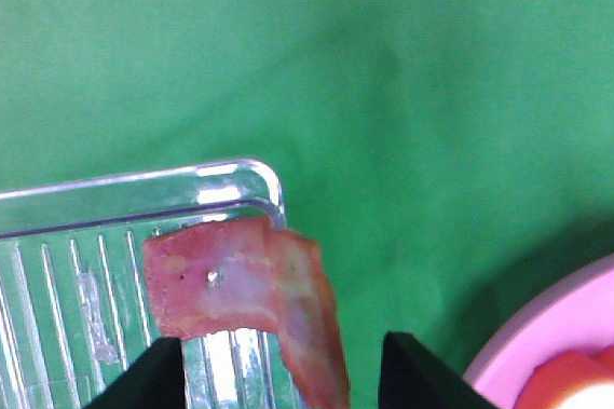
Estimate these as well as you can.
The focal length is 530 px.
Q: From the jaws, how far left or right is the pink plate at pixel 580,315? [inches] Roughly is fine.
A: 4 inches right.
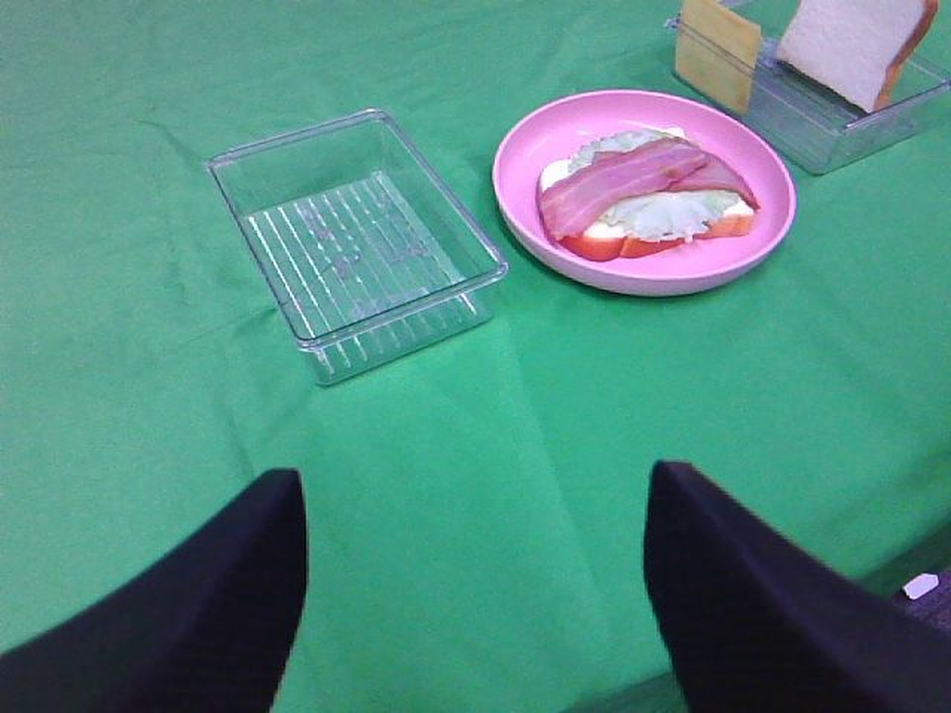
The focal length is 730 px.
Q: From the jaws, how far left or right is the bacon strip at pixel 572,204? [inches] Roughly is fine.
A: 3 inches right.
